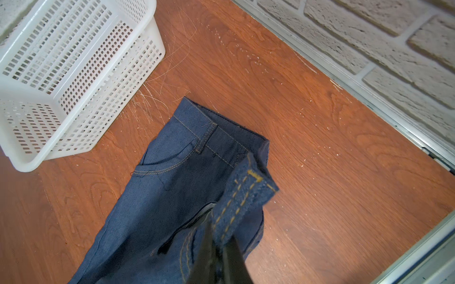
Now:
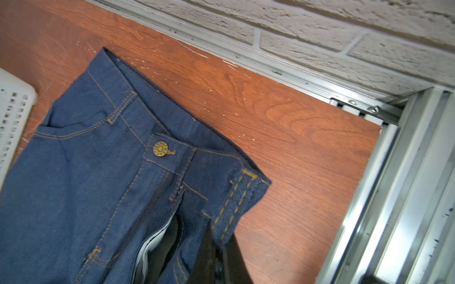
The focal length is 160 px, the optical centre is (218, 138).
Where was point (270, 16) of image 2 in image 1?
[395, 58]
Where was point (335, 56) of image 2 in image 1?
[445, 112]
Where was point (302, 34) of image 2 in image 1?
[420, 82]
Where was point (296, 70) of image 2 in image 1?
[390, 110]
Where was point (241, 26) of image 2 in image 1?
[355, 56]
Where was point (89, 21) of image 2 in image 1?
[222, 12]
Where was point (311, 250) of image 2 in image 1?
[363, 267]
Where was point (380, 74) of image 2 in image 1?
out of view
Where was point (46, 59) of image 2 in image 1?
[178, 30]
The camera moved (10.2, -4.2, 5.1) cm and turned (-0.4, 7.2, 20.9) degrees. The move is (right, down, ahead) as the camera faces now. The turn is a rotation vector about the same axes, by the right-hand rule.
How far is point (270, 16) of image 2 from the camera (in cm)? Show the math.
Match in image 1: (395, 58)
Lens distortion: small, but non-square pixels can throw off triangulation
Depth by eye ≈ 20.0 cm
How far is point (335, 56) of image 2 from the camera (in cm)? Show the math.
Match in image 1: (445, 112)
Lens distortion: small
Without the rotation = (445, 112) rotated by (0.4, -7.2, -20.9) degrees = (374, 49)
Disparity in x = 374 − 335 = 39 px
Pixels from centre = 374 − 218 = 156 px
Depth = (focal length × move right − pixels from centre × move ahead) ÷ disparity = (160 × 10.2 − 156 × 5.1) ÷ 39 = (1632 − 795.6) ÷ 39 = 836.4 ÷ 39 = 21.4 cm
